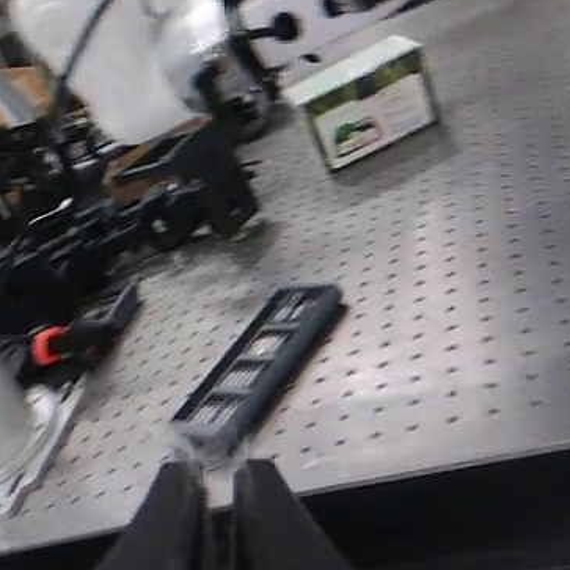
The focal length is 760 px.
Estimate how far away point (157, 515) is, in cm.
9.6
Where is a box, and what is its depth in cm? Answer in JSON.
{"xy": [368, 101], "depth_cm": 88.8}
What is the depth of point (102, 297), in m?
0.893
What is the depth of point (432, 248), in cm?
67.9
